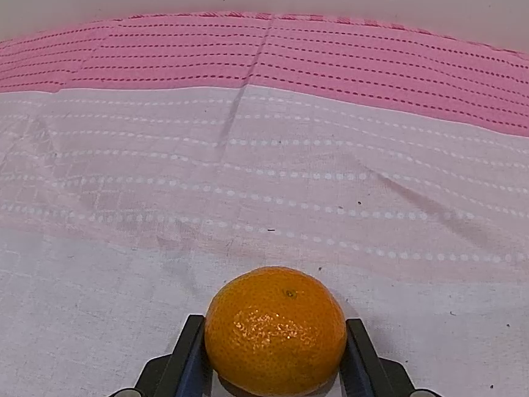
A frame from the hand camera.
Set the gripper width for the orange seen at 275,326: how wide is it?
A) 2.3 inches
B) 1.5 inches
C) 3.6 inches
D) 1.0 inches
B
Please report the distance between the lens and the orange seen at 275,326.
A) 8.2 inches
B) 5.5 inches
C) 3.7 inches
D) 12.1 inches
C
